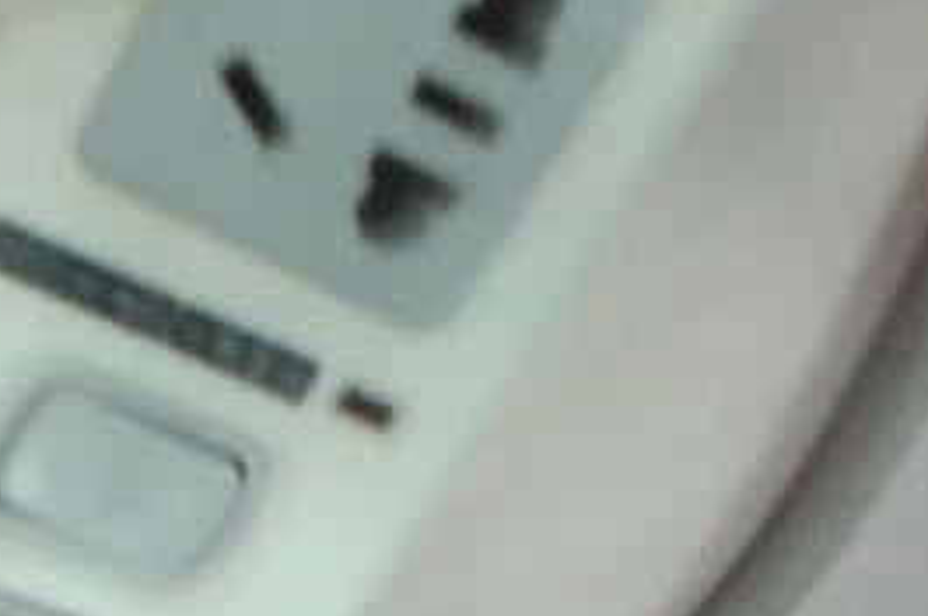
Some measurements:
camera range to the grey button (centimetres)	12.9
